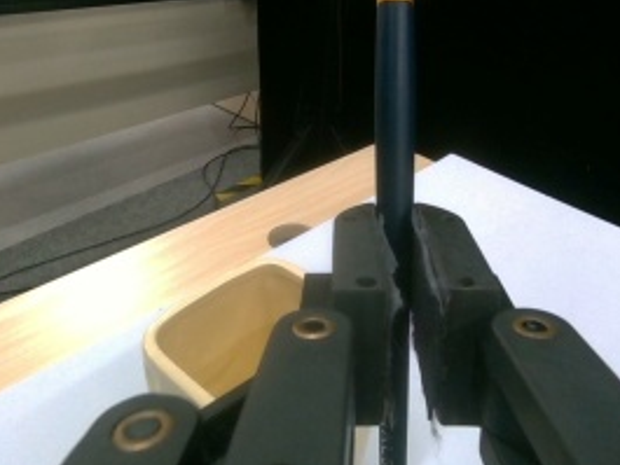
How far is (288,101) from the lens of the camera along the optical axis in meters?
1.42

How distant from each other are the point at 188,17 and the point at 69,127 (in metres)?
0.47

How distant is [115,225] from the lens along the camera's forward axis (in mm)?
1572

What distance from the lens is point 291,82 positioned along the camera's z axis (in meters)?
1.39

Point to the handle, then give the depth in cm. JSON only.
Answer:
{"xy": [394, 110], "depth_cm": 8.8}

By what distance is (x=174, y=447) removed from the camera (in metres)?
0.06

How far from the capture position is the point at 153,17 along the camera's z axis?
1.41 meters

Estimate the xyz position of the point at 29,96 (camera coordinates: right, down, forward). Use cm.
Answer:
(-69.2, -33.7, 128.5)

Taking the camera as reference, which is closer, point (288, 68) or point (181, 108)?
point (288, 68)

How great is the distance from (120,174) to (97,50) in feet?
1.62

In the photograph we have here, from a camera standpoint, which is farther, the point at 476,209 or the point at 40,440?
the point at 476,209

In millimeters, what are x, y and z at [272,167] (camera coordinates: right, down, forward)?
(-109, -197, 1526)

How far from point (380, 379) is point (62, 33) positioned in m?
1.44

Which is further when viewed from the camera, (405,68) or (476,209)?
(476,209)

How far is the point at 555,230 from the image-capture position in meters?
0.48

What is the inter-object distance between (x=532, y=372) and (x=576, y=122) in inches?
39.19

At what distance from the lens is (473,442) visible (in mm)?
297

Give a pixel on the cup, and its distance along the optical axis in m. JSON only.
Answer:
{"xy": [223, 330], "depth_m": 0.251}

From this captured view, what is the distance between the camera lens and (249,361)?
0.27 meters
